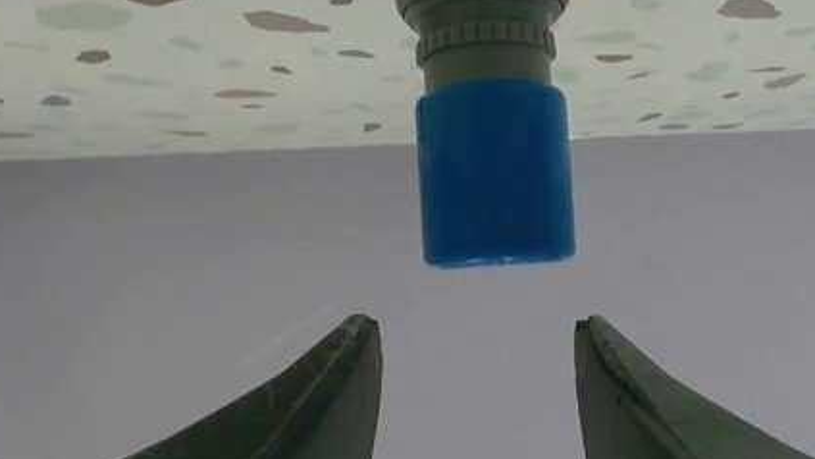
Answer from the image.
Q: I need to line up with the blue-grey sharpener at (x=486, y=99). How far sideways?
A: 0.2 cm right to line up with the blue-grey sharpener at (x=486, y=99).
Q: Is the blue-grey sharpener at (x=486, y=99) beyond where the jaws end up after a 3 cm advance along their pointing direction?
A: no
